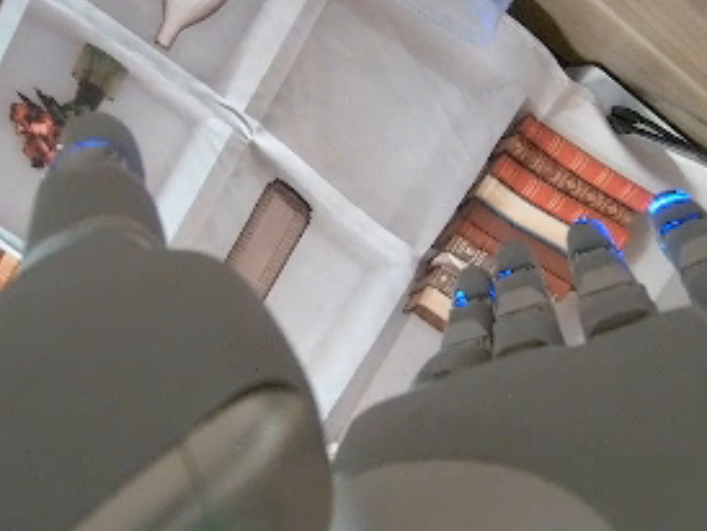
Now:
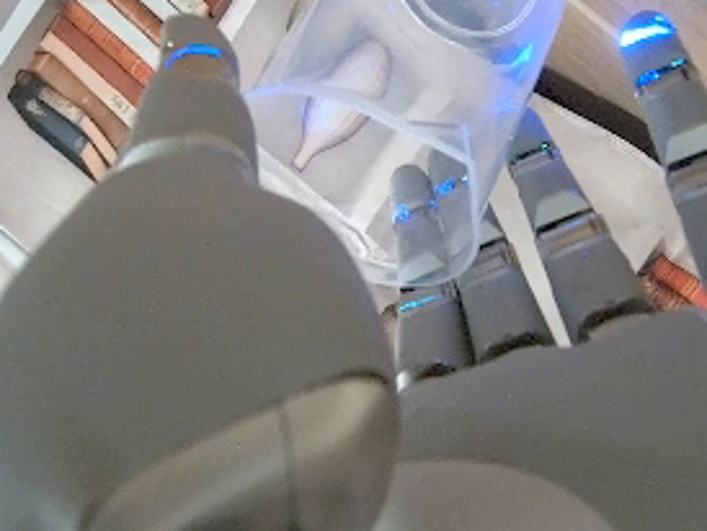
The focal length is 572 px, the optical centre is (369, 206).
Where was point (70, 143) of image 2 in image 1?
out of view
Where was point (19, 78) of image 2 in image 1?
out of view
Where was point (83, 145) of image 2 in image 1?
out of view
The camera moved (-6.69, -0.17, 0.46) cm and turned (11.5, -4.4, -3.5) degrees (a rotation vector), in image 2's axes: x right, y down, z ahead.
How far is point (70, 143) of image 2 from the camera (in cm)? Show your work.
In image 1: out of view, so can't triangulate
Depth ≈ 52.0 cm
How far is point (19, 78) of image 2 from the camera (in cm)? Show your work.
In image 1: out of view, so can't triangulate
Depth ≈ 52.6 cm
